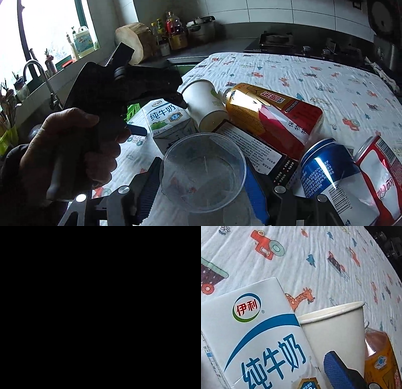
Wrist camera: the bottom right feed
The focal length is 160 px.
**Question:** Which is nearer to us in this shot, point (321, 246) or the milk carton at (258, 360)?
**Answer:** The milk carton at (258, 360).

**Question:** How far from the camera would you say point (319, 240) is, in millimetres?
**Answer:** 249 mm.

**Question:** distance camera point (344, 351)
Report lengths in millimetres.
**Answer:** 122 mm.

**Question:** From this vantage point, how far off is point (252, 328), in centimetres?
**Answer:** 9.4 cm.

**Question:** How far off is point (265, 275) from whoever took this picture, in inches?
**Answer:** 6.3 in.

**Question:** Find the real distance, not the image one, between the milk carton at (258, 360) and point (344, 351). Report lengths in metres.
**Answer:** 0.068 m.

